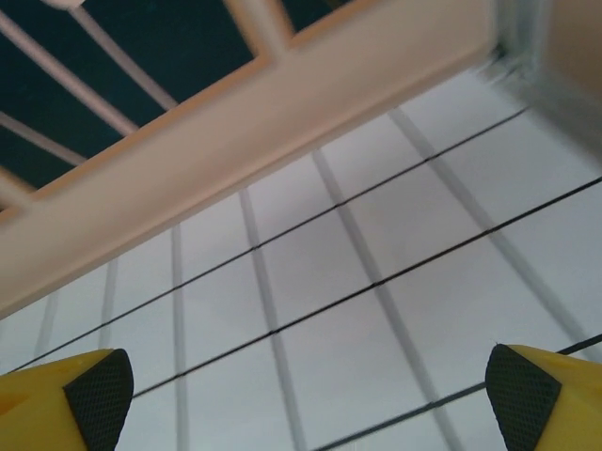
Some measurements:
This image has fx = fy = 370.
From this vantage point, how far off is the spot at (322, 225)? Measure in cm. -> It's about 37.3 cm away.
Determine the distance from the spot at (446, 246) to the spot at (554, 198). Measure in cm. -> About 9.0 cm apart.
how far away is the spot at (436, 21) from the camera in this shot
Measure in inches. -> The depth is 15.8 in.
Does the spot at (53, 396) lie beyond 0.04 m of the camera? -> yes
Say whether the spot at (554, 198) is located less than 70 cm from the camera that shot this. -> yes
